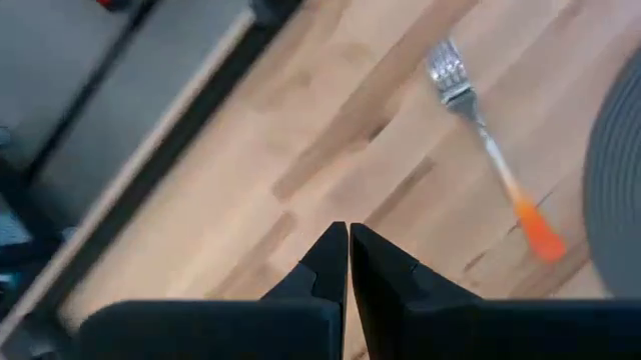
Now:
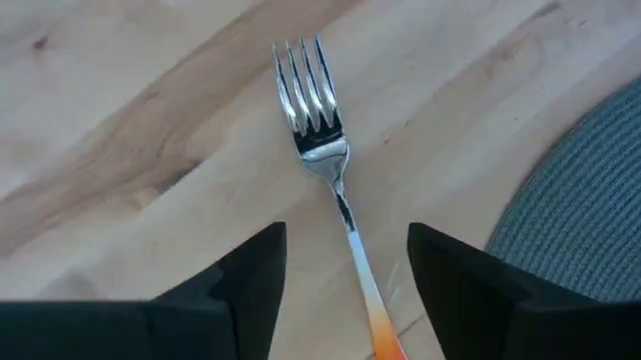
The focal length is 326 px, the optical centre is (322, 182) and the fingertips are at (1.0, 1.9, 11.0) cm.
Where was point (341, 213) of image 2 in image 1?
[479, 133]
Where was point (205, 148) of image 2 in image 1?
[392, 111]
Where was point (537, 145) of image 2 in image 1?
[615, 64]
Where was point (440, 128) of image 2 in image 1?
[535, 68]
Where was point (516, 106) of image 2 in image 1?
[591, 41]
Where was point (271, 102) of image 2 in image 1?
[425, 77]
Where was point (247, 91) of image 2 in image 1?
[411, 74]
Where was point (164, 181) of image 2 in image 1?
[372, 133]
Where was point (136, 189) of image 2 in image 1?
[358, 140]
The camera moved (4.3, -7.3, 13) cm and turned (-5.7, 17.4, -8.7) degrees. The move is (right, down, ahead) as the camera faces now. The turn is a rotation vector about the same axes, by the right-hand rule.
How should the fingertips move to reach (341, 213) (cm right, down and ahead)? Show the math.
Same point in image 1: (479, 133)
Lens distortion: small
With the camera's turn undone = (479, 133) rotated by (5.7, -17.4, 8.7) degrees = (379, 121)
Shift in y = 121 - 213 = -92 px
Pixels from centre = 121 - 182 = -61 px
Depth = (focal length × move down - pixels from centre × move ahead) / shift = (326 × (-7.3) - (-61) × 13) / (-92) = (-2379.8 - (-793)) / (-92) = -1586.8 / (-92) = 17.2 cm
Right of the camera = (x - centre x) × depth / focal length = (341 - 322) × 17.2 / 326 = 1.0 cm
Down from the camera = (y - centre y) × depth / focal length = (213 - 182) × 17.2 / 326 = 1.6 cm
Offset = (right, down, depth) - fingertips = (1.0, 1.6, 17.2) - (1.0, 1.9, 11.0) = (0.0, -0.3, 6.2) cm
Between the fingers? no
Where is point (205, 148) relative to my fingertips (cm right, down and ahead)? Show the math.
Same point in image 1: (392, 111)
Lens distortion: small
With the camera's turn undone = (392, 111) rotated by (5.7, -17.4, 8.7) degrees = (305, 82)
Shift in x = 305 - 205 = 100 px
Pixels from centre = 305 - 322 = -17 px
Depth = (focal length × move right - pixels from centre × move ahead) / shift = (326 × 4.3 - (-17) × 13) / 100 = (1401.8 - (-221)) / 100 = 1622.8 / 100 = 16.2 cm
Right of the camera = (x - centre x) × depth / focal length = (205 - 322) × 16.2 / 326 = -5.8 cm
Down from the camera = (y - centre y) × depth / focal length = (148 - 182) × 16.2 / 326 = -1.7 cm
Offset = (right, down, depth) - fingertips = (-5.8, -1.7, 16.2) - (1.0, 1.9, 11.0) = (-6.8, -3.6, 5.2) cm
Between the fingers? no
